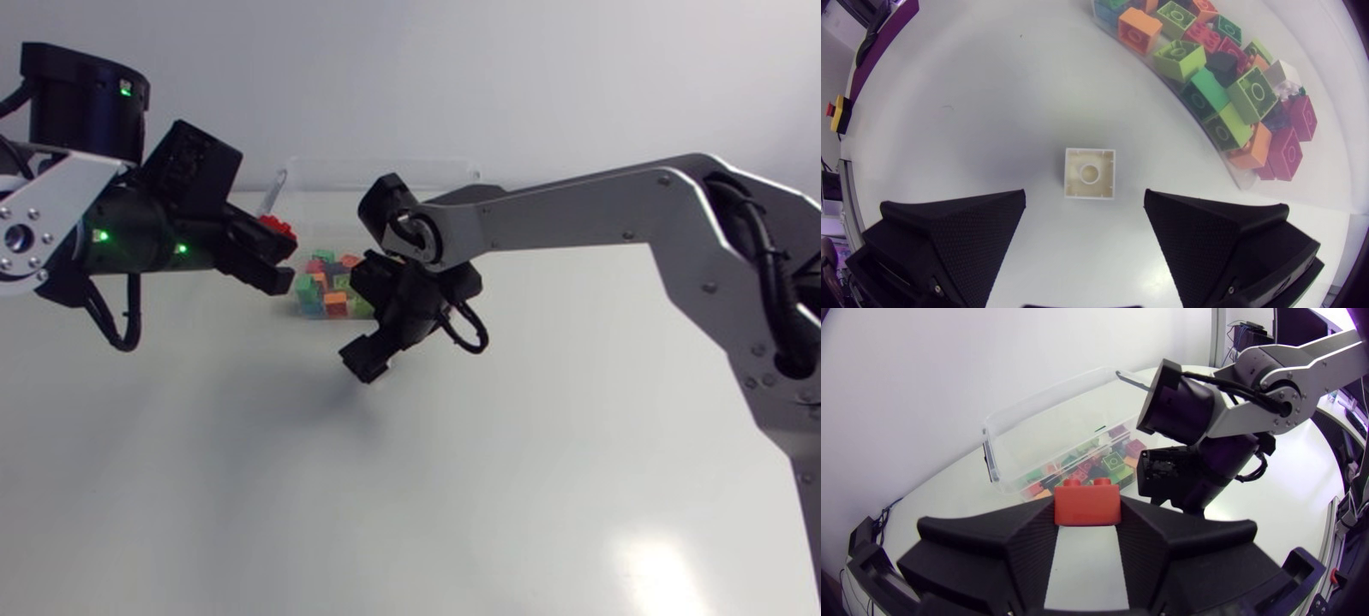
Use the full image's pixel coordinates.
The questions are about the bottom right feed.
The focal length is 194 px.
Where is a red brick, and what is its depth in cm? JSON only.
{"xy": [1087, 504], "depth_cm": 9.4}
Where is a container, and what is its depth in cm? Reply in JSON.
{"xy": [1017, 444], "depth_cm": 35.7}
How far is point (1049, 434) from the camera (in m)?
0.39
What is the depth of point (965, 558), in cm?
3.6
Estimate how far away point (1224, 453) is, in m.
0.15
